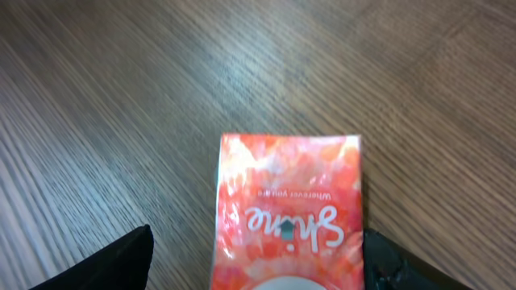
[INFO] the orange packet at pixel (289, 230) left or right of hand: right
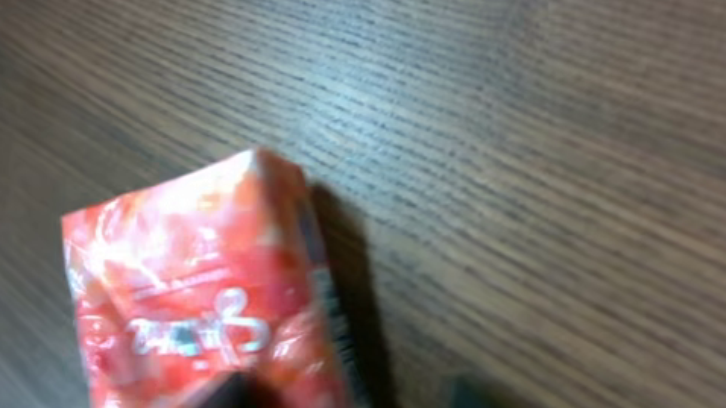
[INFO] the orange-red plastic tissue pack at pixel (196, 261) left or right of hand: left
